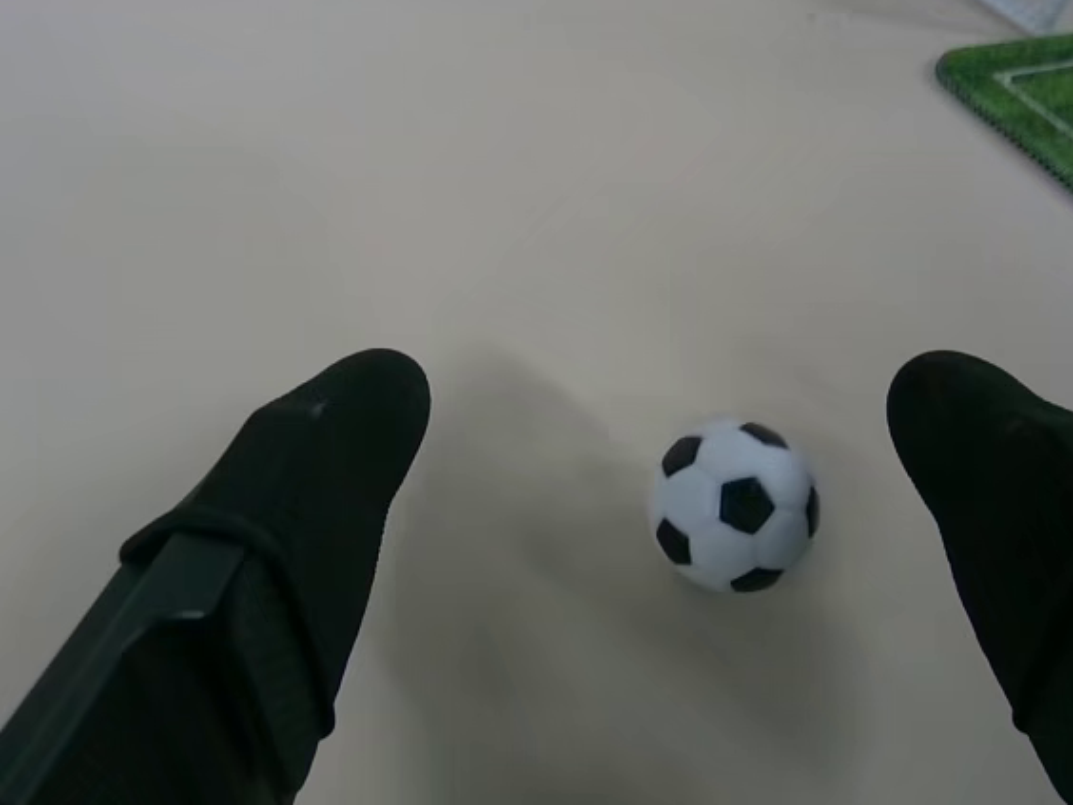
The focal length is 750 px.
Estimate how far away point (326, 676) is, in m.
0.069
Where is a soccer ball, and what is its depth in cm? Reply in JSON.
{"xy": [735, 503], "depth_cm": 10.0}
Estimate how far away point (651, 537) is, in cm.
10.7
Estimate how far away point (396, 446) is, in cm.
9.7
